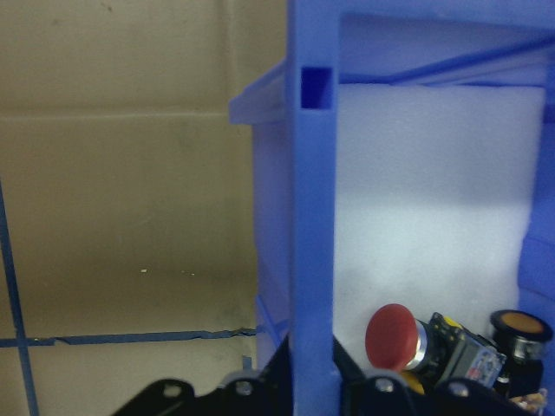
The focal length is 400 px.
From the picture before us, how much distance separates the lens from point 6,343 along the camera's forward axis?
42.4 cm

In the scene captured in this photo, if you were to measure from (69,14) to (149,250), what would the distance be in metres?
0.236

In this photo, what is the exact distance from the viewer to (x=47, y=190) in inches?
15.67

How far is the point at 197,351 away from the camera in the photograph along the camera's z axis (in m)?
0.437

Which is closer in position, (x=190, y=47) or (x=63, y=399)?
(x=190, y=47)

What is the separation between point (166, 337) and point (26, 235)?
0.178 meters

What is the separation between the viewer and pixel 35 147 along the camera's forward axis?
390 mm

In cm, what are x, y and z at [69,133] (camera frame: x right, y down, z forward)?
(-20.5, -7.2, 39.0)

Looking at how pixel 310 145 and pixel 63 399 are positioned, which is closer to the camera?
pixel 310 145

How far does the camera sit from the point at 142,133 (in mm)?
393

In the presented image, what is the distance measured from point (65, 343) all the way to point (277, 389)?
0.404m

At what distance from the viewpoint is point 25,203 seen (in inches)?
15.71

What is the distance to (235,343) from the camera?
43.8 cm

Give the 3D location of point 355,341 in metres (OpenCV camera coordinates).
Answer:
(0.046, 0.082, 0.244)

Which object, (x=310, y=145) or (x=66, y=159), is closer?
(x=310, y=145)

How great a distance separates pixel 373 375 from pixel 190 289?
33.0 centimetres

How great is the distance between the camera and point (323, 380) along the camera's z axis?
0.113m

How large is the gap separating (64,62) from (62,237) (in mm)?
170

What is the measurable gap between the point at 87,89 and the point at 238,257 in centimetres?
22.0

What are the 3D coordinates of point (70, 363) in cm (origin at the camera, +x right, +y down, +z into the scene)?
(-22.7, 16.9, 43.2)

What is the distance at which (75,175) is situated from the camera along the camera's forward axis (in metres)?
0.397

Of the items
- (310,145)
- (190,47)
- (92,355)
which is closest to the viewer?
(310,145)

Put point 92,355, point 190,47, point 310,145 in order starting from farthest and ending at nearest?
point 92,355, point 190,47, point 310,145
